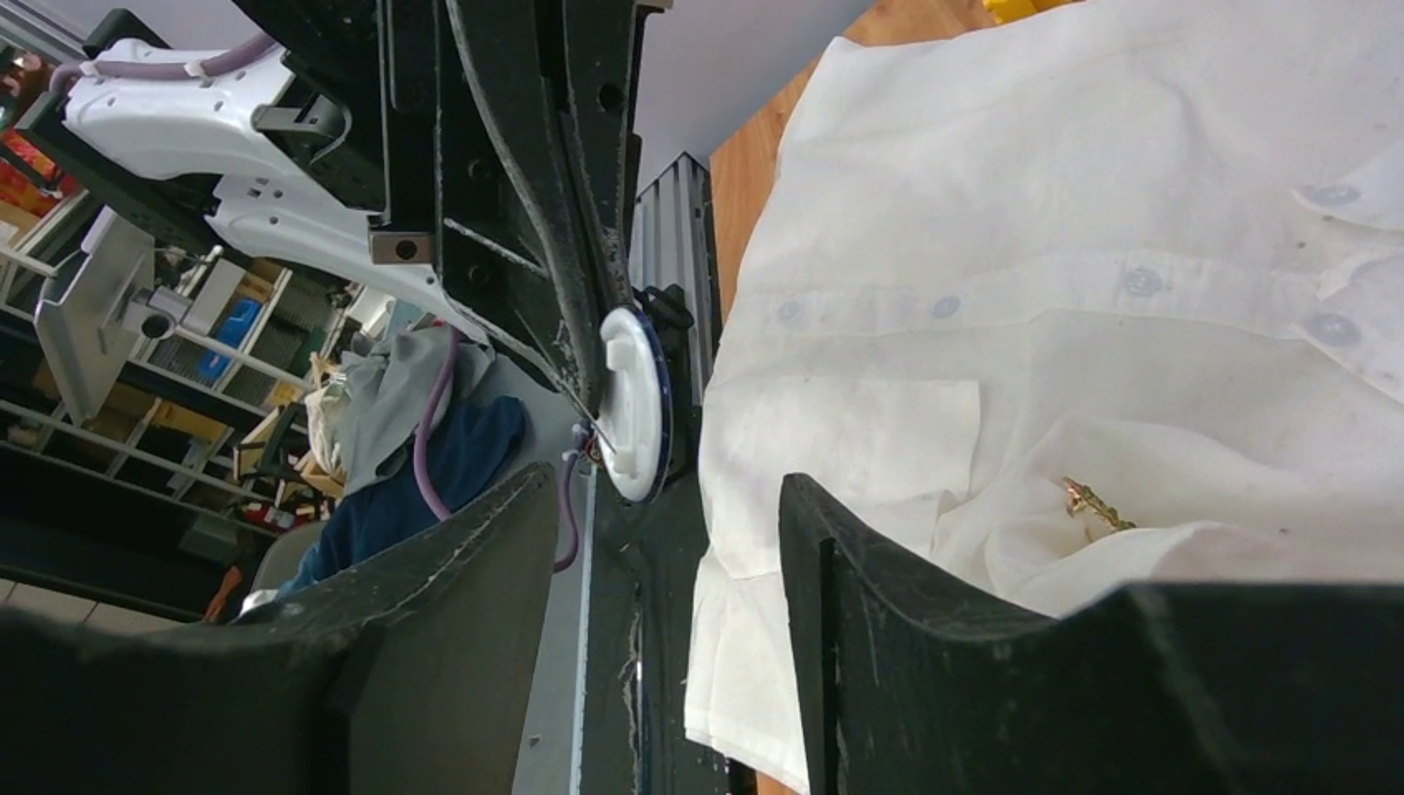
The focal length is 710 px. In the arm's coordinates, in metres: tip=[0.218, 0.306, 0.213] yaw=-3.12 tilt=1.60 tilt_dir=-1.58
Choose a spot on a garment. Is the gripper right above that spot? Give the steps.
Garment: pixel (1070, 289)
Going straight down, the gripper lands at: (666, 479)
Error right in the picture: about 0.070 m
Error up in the picture: about 0.142 m
Picture right, in the arm's axes = (cos(yaw), sin(yaw)) = (cos(-3.12), sin(-3.12)) = (-1.000, -0.022)
Picture up, in the arm's axes = (-sin(yaw), cos(yaw)) = (0.022, -1.000)
Move = error right * picture right + error up * picture up = 0.070 * (-1.000, -0.022) + 0.142 * (0.022, -1.000) = (-0.067, -0.144) m
Target = tip + move = (0.218, 0.306) + (-0.067, -0.144) = (0.151, 0.162) m
Length of the move = sqrt((-0.067)^2 + (-0.144)^2) = 0.159 m
Lined up (within 0.02 m)? 0.159 >= 0.02, so no
